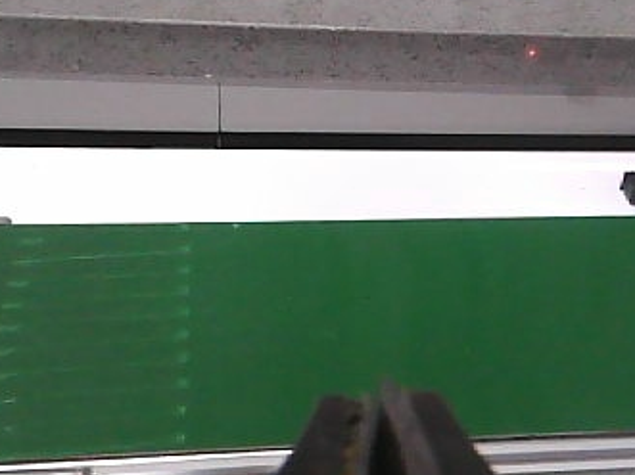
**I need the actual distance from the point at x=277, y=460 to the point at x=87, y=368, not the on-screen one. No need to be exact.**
9 centimetres

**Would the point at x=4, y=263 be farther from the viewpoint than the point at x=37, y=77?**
no

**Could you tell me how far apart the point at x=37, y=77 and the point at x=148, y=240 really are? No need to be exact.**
22 centimetres

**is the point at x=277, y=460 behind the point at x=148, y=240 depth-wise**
no

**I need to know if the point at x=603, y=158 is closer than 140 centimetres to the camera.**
yes

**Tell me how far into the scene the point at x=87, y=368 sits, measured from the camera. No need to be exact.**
40 centimetres

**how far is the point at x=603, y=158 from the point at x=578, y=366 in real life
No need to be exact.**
31 centimetres

